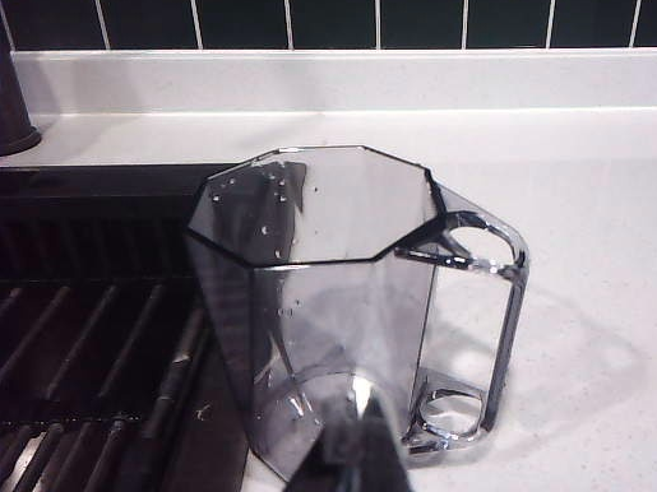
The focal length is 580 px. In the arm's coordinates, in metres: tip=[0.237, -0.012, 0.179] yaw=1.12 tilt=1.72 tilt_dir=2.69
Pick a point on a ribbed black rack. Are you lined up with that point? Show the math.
Ribbed black rack: pixel (87, 339)
Where the gripper would land if lowered vertically: below the picture
Gap right in the picture ≈ -0.199 m
Gap up in the picture ≈ 0.216 m
Picture right, in the arm's axes = (cos(yaw), sin(yaw)) = (cos(1.12), sin(1.12)) = (0.436, 0.900)
Picture up, in the arm's axes = (-sin(yaw), cos(yaw)) = (-0.900, 0.436)
Move = gap right × picture right + gap up × picture up = -0.199 × (0.436, 0.900) + 0.216 × (-0.900, 0.436) = (-0.281, -0.085) m
Goal = tip + move = (0.237, -0.012) + (-0.281, -0.085) = (-0.044, -0.097) m
Distance to move = √((-0.281)² + (-0.085)²) = 0.294 m
Lined up (within 0.02 m)? 0.294 ≥ 0.02, so no
